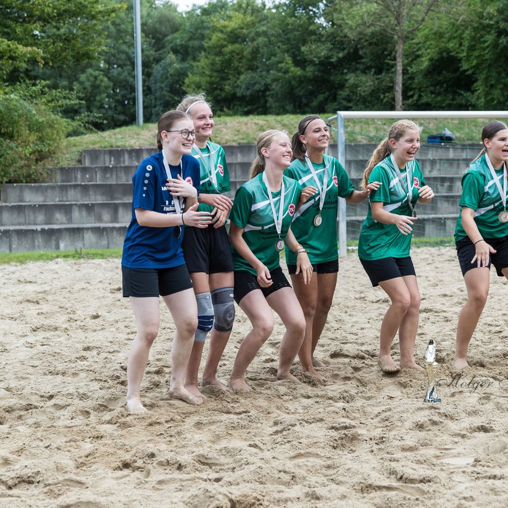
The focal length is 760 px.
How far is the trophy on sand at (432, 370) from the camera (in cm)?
409.0
